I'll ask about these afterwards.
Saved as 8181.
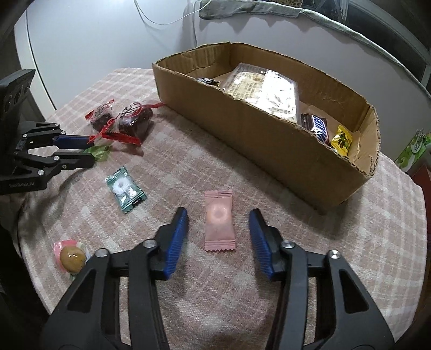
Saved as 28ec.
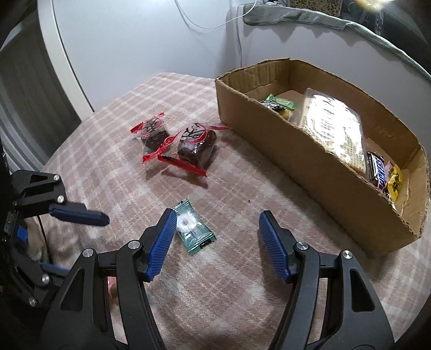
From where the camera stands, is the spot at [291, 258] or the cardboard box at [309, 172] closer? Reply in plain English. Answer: The spot at [291, 258] is nearer the lens.
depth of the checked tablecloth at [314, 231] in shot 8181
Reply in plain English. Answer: Roughly 116 mm from the viewpoint.
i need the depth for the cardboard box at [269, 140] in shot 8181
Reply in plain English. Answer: It's about 115 mm away.
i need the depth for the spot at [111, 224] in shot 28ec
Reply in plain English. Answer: 141 mm or so.
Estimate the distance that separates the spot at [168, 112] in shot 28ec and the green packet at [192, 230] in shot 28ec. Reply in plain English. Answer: Roughly 198 mm in a straight line.
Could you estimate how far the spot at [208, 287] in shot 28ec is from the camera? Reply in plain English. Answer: Approximately 104 mm.
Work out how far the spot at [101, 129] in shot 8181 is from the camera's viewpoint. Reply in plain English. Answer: It's roughly 165 mm from the lens.
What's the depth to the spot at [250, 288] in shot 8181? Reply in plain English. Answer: It's roughly 92 mm from the lens.
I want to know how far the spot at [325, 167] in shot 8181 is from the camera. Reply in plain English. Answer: About 92 mm.
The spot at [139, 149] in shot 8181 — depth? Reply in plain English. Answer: It's roughly 167 mm from the lens.
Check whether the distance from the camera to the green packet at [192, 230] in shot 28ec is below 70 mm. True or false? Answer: False
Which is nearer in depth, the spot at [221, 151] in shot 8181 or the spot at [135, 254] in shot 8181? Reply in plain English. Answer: The spot at [135, 254] in shot 8181.
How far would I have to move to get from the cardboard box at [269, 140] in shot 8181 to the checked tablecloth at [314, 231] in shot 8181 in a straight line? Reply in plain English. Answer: Just about 85 mm.
